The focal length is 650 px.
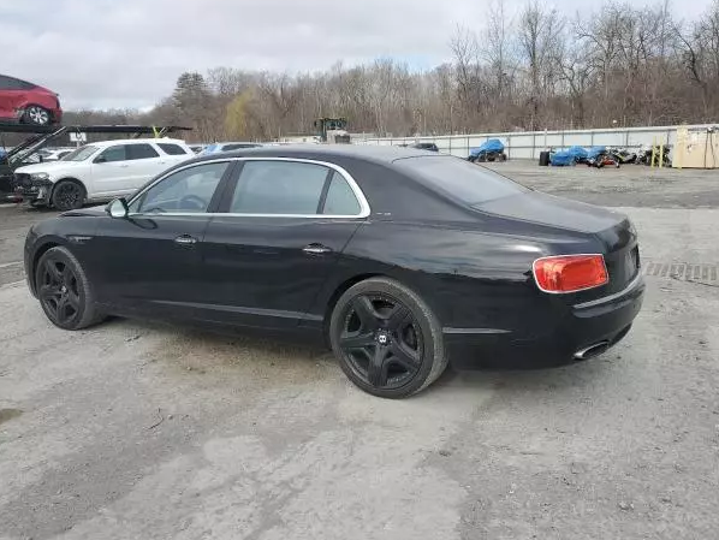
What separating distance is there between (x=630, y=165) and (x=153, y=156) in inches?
1155

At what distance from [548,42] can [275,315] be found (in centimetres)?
7321

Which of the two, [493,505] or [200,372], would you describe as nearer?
[493,505]

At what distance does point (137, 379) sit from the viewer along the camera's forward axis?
4.45 m

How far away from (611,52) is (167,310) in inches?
2741

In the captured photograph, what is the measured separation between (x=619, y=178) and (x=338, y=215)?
25186 mm

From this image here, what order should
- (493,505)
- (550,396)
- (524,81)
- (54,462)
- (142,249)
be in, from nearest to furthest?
(493,505), (54,462), (550,396), (142,249), (524,81)

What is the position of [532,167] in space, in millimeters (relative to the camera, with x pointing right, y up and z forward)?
(10175, 6028, 38333)

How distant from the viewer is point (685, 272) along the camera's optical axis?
288 inches

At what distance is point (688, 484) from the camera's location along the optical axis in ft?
9.69

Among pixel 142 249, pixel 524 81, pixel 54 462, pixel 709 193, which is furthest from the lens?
pixel 524 81

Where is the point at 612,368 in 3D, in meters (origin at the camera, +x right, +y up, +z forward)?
(1.70, -0.66, 4.38)

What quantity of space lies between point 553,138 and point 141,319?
1781 inches

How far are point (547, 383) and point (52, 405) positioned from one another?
3139mm

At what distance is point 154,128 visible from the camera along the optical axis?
22094mm

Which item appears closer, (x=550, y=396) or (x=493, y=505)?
(x=493, y=505)

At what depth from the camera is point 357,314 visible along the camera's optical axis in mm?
3986

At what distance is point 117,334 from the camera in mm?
5410

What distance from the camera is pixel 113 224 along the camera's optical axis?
513cm

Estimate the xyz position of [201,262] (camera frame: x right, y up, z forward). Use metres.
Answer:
(-1.11, 0.05, 4.54)

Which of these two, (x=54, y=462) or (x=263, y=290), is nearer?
(x=54, y=462)

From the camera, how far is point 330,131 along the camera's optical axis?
56.3 metres

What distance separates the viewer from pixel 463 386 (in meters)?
4.16
